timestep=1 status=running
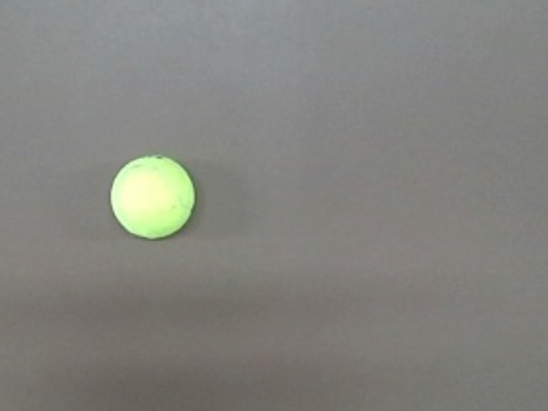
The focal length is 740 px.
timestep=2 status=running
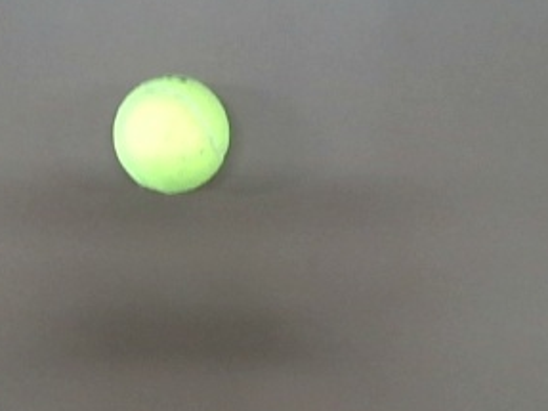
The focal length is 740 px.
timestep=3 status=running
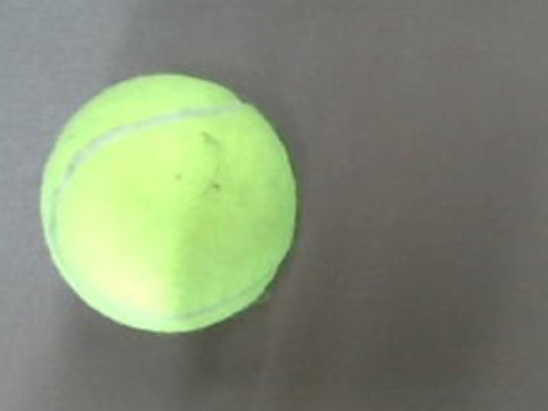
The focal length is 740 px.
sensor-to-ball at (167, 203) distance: 167 mm
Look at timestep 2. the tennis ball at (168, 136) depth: 398 mm
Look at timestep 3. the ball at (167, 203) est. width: 63 mm
